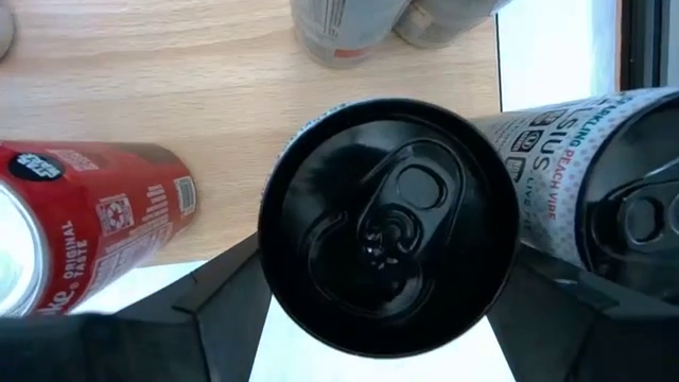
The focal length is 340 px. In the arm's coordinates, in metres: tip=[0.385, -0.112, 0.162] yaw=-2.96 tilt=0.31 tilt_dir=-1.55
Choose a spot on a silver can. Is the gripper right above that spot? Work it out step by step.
Silver can: pixel (343, 27)
Spot straight below the gripper: (370, 249)
Gap right in the picture ≈ -0.007 m
Gap up in the picture ≈ 0.084 m
Picture right, in the arm's axes = (cos(yaw), sin(yaw)) = (cos(-2.96), sin(-2.96)) = (-0.984, -0.181)
Picture up, in the arm's axes = (-sin(yaw), cos(yaw)) = (0.181, -0.984)
Move = gap right * picture right + gap up * picture up = -0.007 * (-0.984, -0.181) + 0.084 * (0.181, -0.984) = (0.022, -0.081) m
Goal = tip + move = (0.385, -0.112) + (0.022, -0.081) = (0.407, -0.193) m
Distance to move = sqrt(0.022^2 + (-0.081)^2) = 0.084 m
Lined up (within 0.02 m)? 0.084 >= 0.02, so no
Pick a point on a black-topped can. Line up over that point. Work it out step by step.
Black-topped can: pixel (588, 149)
Spot straight below the gripper: (370, 249)
Gap right in the picture ≈ 0.051 m
Gap up in the picture ≈ 0.030 m
Picture right, in the arm's axes = (cos(yaw), sin(yaw)) = (cos(-2.96), sin(-2.96)) = (-0.984, -0.181)
Picture up, in the arm's axes = (-sin(yaw), cos(yaw)) = (0.181, -0.984)
Move = gap right * picture right + gap up * picture up = 0.051 * (-0.984, -0.181) + 0.030 * (0.181, -0.984) = (-0.045, -0.039) m
Goal = tip + move = (0.385, -0.112) + (-0.045, -0.039) = (0.340, -0.151) m
Distance to move = sqrt((-0.045)^2 + (-0.039)^2) = 0.060 m
Lined up before the move (within 0.02 m)? 0.060 >= 0.02, so no
